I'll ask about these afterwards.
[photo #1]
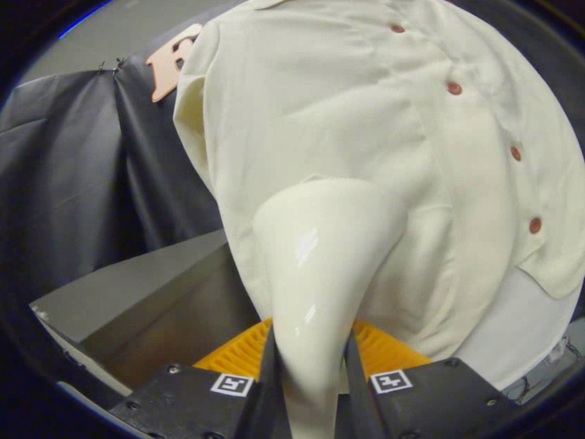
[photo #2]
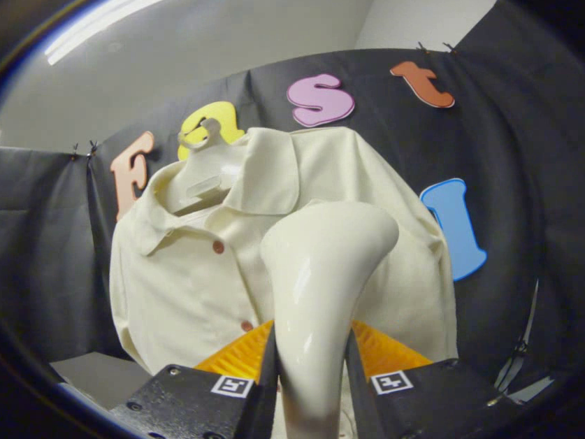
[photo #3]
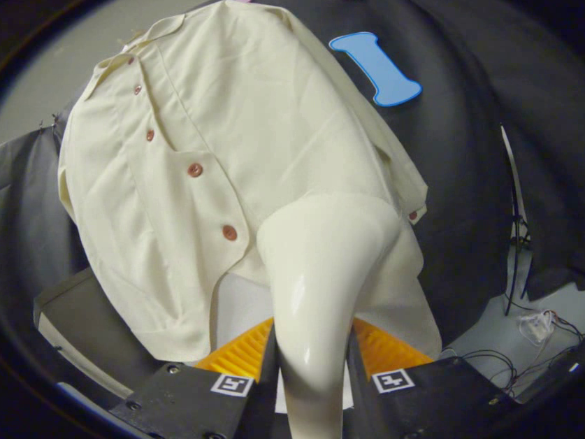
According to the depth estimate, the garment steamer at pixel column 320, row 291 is 11.2 cm from the camera.
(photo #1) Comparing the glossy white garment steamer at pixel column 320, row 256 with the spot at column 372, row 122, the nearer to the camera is the glossy white garment steamer at pixel column 320, row 256.
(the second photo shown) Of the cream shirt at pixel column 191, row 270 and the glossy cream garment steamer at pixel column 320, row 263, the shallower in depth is the glossy cream garment steamer.
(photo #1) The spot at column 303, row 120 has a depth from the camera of 15.3 cm.
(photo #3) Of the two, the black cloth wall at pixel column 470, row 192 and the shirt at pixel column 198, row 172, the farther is the black cloth wall.
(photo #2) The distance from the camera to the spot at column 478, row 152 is 48.3 cm.
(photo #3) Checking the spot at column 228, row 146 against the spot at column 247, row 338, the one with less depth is the spot at column 247, row 338.
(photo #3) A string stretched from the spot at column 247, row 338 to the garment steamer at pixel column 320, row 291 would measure 5.2 cm.
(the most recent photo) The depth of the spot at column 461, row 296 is 61.0 cm.
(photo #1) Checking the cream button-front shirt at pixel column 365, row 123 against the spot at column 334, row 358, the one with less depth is the spot at column 334, row 358.
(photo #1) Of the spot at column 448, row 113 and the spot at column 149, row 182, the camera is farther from the spot at column 149, row 182.
